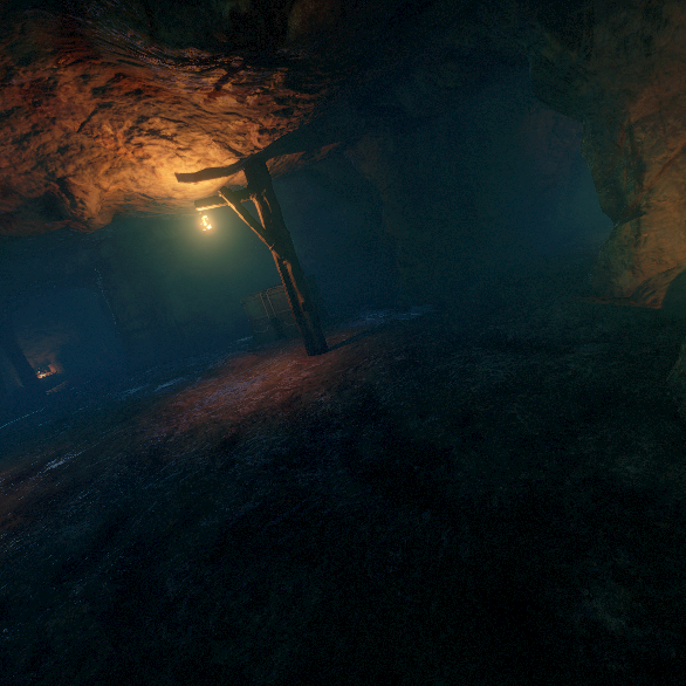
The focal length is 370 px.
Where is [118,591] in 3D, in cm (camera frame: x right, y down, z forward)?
(-211, 235, 353)

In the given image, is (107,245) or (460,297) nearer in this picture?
(460,297)

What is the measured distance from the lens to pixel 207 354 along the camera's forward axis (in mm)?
15192

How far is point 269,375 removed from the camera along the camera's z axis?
898 cm

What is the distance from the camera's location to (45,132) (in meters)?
6.03

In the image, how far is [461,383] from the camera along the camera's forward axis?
5.31 metres

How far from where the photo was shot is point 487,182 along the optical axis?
1214 centimetres

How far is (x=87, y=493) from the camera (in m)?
5.82

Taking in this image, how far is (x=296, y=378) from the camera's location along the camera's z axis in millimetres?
8111

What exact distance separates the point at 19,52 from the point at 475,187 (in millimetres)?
11116

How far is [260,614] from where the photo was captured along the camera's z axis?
9.12 ft

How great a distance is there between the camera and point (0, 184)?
7.01 m

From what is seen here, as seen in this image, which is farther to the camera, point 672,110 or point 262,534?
point 672,110

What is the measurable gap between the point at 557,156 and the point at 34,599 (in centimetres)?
1652

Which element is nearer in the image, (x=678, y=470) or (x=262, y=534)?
(x=678, y=470)

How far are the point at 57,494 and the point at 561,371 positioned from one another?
25.7ft

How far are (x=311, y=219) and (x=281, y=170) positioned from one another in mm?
5154

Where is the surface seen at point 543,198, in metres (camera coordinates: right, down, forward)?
(7.38, -5.30, 13.70)

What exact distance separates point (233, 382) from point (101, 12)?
23.5 ft

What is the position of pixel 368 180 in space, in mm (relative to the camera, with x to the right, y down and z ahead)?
(834, -5280, 12325)

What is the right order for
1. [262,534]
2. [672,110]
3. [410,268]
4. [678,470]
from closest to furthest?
[678,470]
[262,534]
[672,110]
[410,268]

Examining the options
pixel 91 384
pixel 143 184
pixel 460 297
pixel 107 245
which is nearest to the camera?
pixel 143 184

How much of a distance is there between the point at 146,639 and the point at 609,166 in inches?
342
